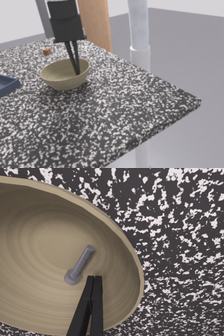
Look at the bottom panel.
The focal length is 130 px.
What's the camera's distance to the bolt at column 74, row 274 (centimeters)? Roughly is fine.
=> 16 centimetres
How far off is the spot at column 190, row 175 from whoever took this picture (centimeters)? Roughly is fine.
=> 11 centimetres
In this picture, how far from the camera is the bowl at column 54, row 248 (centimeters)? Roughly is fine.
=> 16 centimetres
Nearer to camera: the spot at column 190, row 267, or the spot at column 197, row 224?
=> The spot at column 197, row 224
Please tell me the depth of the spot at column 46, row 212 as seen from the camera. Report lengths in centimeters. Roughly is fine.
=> 13 centimetres
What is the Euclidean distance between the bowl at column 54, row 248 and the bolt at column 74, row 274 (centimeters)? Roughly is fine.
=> 4 centimetres
